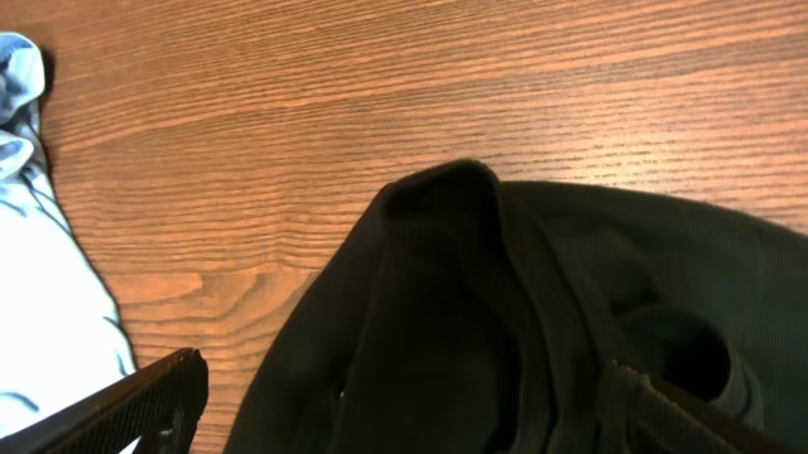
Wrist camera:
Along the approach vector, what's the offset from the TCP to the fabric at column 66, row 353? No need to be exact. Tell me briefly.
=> Roughly 111 mm.
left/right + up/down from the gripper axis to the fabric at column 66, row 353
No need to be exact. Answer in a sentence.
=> Shift 200 mm left and 100 mm down.
